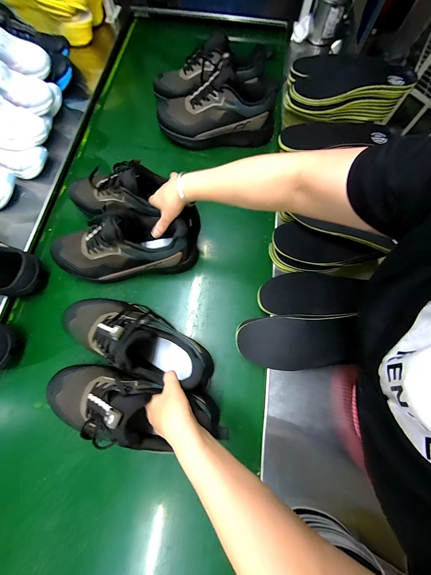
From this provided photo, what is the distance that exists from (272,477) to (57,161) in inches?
40.55

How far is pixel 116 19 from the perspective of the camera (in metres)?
0.812

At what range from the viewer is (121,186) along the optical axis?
41.0 cm

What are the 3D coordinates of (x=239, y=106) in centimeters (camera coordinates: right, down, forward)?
(5.8, -44.3, 52.4)

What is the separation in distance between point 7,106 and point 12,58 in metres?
0.180

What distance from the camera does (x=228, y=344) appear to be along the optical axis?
0.475 m

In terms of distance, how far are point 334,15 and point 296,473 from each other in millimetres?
1340

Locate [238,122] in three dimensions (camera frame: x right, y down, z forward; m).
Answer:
(0.060, -0.424, 0.549)

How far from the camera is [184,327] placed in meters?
0.467

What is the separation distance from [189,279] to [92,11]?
39.36 inches

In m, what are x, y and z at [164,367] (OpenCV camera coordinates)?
(-0.100, 0.156, 0.418)

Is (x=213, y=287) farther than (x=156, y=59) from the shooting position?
No

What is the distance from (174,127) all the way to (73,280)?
478mm

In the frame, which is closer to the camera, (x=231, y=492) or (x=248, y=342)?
(x=231, y=492)

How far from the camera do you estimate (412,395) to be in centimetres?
15.0

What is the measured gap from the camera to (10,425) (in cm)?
56.9

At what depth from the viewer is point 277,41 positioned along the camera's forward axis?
2.588ft

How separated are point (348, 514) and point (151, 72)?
169.1cm

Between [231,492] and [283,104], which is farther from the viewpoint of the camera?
[283,104]

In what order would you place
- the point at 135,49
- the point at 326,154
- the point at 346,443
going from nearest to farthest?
the point at 326,154
the point at 346,443
the point at 135,49

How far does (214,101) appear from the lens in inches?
20.68

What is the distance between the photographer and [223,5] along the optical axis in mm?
1086

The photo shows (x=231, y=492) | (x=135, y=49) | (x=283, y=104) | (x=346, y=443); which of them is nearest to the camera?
(x=231, y=492)
